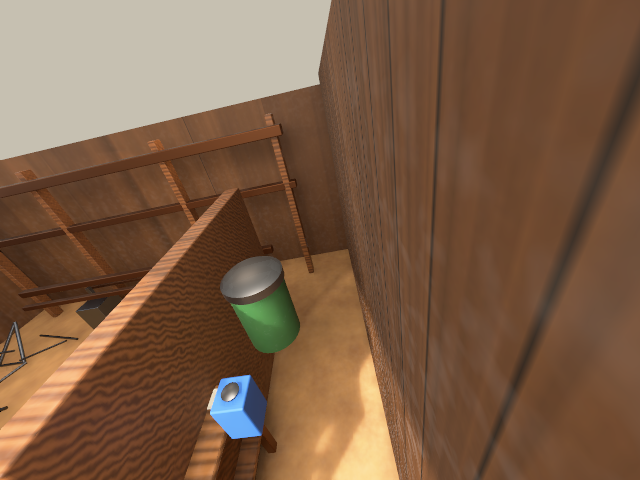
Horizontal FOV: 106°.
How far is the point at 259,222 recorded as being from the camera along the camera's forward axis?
3.326 m

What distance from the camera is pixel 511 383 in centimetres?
14.6

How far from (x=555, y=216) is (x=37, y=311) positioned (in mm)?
5888

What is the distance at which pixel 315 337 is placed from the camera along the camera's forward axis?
2.382 m

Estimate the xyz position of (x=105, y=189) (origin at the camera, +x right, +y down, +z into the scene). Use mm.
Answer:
(-2709, -638, 3043)

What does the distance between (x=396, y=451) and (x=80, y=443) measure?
1303mm

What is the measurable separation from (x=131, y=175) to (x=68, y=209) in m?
1.087

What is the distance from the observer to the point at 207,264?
1.456m

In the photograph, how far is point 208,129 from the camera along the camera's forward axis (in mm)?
2716

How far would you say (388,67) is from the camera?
0.872 feet

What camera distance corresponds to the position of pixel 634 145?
6.8 centimetres

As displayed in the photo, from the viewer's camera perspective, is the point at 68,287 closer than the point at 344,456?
No

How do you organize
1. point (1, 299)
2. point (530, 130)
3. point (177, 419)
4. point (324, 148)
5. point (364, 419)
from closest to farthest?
point (530, 130), point (177, 419), point (364, 419), point (324, 148), point (1, 299)

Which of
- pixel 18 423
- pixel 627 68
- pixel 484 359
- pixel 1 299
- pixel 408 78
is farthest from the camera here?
pixel 1 299

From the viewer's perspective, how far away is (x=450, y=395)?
260mm

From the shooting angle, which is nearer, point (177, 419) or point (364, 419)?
point (177, 419)

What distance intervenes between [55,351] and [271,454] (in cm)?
319.5

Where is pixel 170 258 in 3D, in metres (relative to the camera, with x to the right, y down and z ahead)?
(-0.770, 0.095, 1.241)

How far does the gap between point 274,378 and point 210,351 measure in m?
1.002

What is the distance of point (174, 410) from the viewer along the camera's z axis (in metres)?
1.014

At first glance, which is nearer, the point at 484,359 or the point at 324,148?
the point at 484,359

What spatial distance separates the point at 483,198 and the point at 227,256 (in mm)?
1762

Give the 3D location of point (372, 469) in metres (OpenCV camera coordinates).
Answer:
(0.324, 1.417, 1.488)
